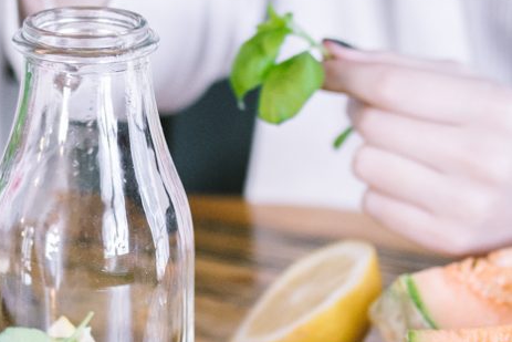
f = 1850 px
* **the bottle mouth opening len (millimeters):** 46
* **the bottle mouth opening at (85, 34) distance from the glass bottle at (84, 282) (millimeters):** 82
